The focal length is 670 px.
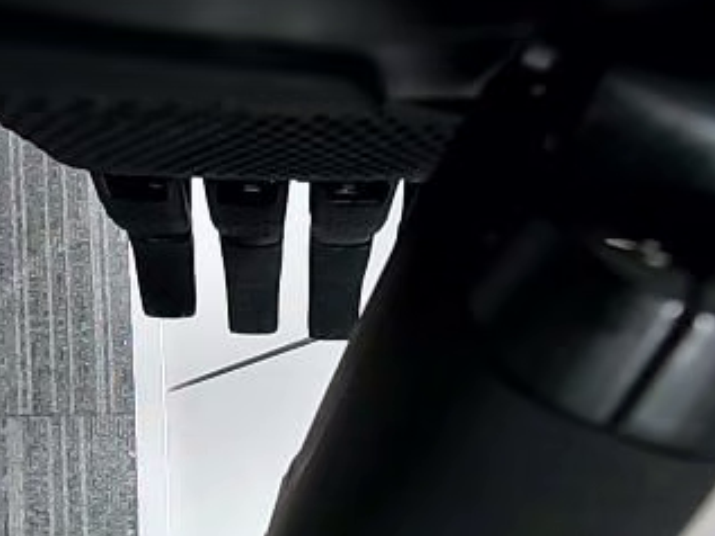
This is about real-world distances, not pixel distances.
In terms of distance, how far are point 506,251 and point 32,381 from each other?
1.960 ft

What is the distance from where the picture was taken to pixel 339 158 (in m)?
0.082

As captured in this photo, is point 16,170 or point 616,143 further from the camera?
point 16,170

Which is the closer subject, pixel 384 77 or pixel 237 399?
pixel 384 77

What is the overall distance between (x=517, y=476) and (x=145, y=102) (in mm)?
46

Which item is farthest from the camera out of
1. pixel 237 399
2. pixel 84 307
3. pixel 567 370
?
pixel 84 307

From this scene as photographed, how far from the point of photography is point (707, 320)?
3.9cm

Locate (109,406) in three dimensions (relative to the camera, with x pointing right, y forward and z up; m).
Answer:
(-0.225, 0.581, -0.124)

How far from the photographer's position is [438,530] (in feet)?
0.144

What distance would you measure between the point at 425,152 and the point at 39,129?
42 millimetres

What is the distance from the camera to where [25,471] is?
0.530m

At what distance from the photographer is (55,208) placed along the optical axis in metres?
0.605

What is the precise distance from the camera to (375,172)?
0.088 meters

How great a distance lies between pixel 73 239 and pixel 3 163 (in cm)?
8.7

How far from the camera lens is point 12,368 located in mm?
548

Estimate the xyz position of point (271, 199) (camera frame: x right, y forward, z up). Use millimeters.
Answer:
(-16, 128, 13)

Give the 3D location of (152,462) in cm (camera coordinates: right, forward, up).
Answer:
(-17.4, 54.1, -16.5)

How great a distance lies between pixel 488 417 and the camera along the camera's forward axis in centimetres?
4.0

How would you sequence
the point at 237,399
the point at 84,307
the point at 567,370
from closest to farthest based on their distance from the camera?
the point at 567,370, the point at 237,399, the point at 84,307

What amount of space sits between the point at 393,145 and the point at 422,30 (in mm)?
28

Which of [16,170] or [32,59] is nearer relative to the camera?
[32,59]

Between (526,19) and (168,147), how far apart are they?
0.044 meters

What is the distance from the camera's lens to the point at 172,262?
0.481 ft
